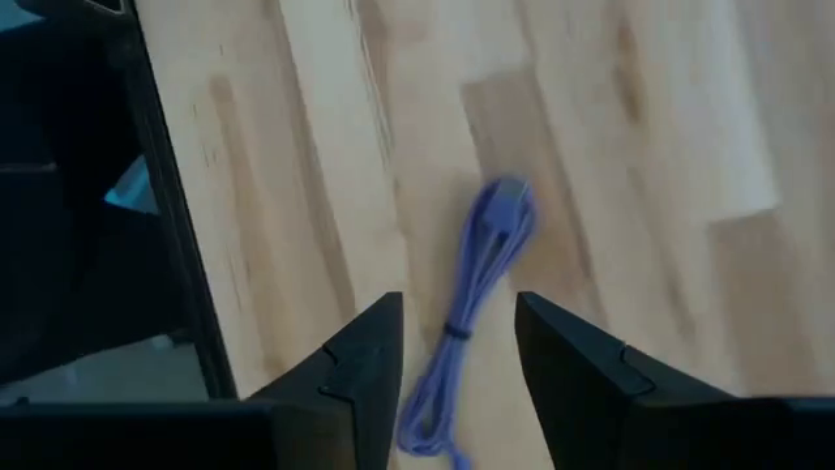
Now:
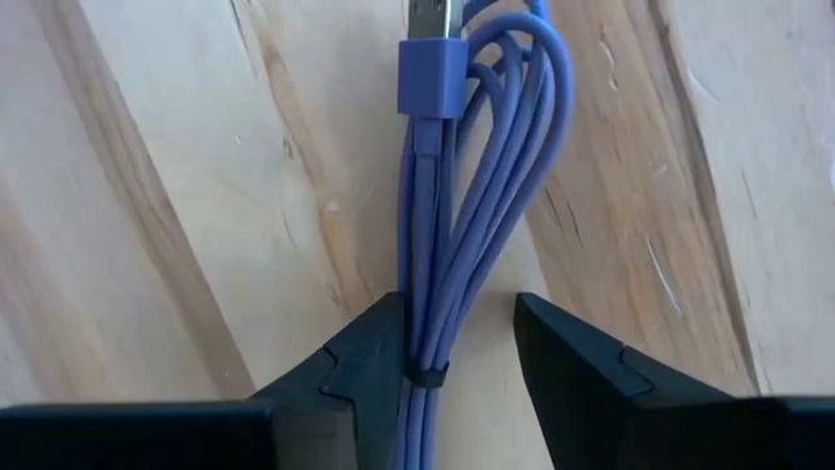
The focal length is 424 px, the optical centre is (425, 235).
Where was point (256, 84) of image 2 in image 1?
[386, 193]
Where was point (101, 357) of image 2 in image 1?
[284, 320]
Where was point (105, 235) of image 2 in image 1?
[300, 257]
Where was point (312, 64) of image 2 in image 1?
[414, 187]
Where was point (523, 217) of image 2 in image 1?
[507, 266]
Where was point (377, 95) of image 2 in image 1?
[442, 204]
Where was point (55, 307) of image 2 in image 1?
[266, 291]
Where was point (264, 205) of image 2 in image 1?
[382, 249]
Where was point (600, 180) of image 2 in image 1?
[544, 252]
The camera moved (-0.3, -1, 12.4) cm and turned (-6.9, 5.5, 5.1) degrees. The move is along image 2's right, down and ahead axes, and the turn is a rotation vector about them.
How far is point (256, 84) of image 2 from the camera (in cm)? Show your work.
Match in image 1: (386, 193)
Lens distortion: small
Corrected for the turn = (386, 193) rotated by (6.9, -5.5, -5.1) degrees = (337, 145)
Parallax in x = 337 - 256 = 81 px
Pixels from centre = 337 - 425 = -88 px
Depth = (focal length * move right - pixels from centre * move ahead) / parallax = (424 * (-0.3) - (-88) * 12.4) / 81 = (-127.2 - (-1091.2)) / 81 = 964 / 81 = 11.9 cm
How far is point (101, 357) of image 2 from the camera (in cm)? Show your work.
Match in image 1: (284, 320)
Lens distortion: small
Corrected for the turn = (284, 320) rotated by (6.9, -5.5, -5.1) degrees = (246, 284)
Parallax in x = 246 - 101 = 145 px
Pixels from centre = 246 - 425 = -179 px
Depth = (focal length * move right - pixels from centre * move ahead) / parallax = (424 * (-0.3) - (-179) * 12.4) / 145 = (-127.2 - (-2219.6)) / 145 = 2092.4 / 145 = 14.4 cm
